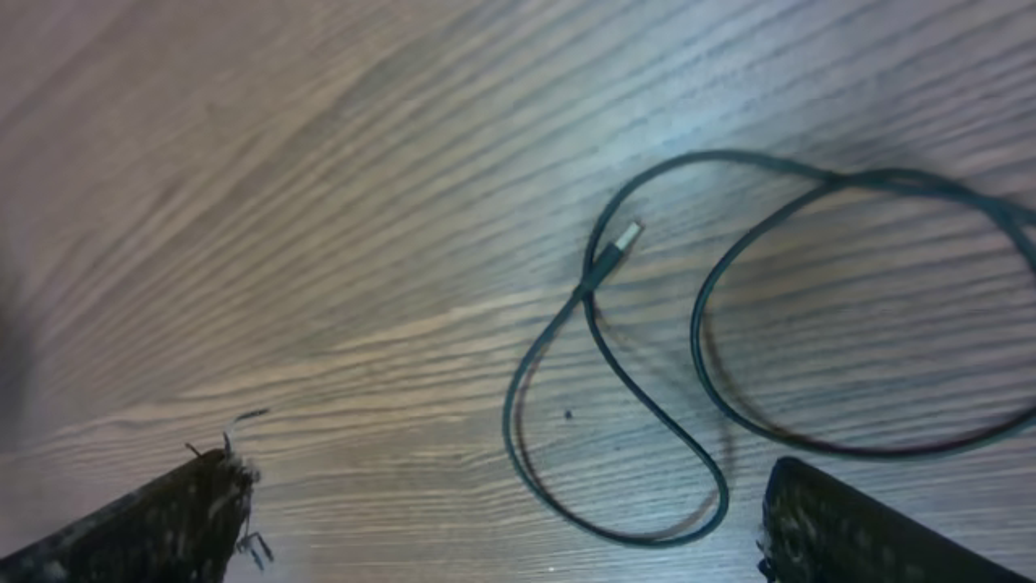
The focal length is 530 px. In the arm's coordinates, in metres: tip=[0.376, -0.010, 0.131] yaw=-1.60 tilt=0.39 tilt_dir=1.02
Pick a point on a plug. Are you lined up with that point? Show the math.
Plug: pixel (624, 243)
Going straight down, the gripper lands at: (626, 300)
Offset right in the image: about -0.001 m
Offset up in the image: about 0.026 m
Image right, in the arm's axes = (cos(yaw), sin(yaw)) = (cos(-1.60), sin(-1.60)) = (-0.029, -1.000)
Image up, in the arm's axes = (-sin(yaw), cos(yaw)) = (1.000, -0.029)
Move = offset right * image right + offset up * image up = -0.001 * (-0.029, -1.000) + 0.026 * (1.000, -0.029) = (0.026, 0.000) m
Goal = tip + move = (0.376, -0.010) + (0.026, 0.000) = (0.402, -0.010) m
Length of the move = sqrt(0.026^2 + 0.000^2) = 0.026 m
Lined up (within 0.02 m)? 0.026 >= 0.02, so no
